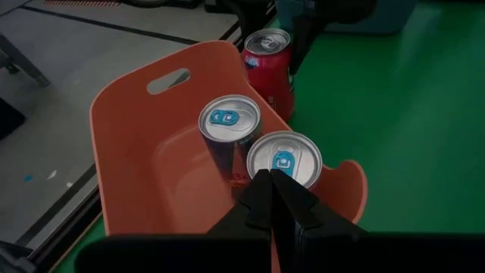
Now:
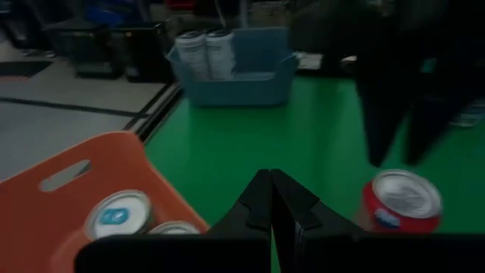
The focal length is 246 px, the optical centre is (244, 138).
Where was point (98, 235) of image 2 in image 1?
[208, 132]
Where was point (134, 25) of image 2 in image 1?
out of view
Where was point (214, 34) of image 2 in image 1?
out of view
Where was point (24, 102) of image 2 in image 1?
[117, 28]
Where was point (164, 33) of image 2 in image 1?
out of view
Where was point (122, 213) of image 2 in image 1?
[231, 116]
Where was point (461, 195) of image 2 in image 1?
out of view
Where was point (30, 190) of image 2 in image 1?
[139, 90]
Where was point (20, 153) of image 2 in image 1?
[115, 74]
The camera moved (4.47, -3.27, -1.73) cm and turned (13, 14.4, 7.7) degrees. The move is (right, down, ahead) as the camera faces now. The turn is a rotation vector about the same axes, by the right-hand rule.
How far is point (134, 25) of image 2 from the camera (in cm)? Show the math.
Match in image 1: out of view, so can't triangulate
Estimated depth: about 227.2 cm
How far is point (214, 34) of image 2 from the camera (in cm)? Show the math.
Match in image 1: out of view, so can't triangulate
Estimated depth: about 48.3 cm
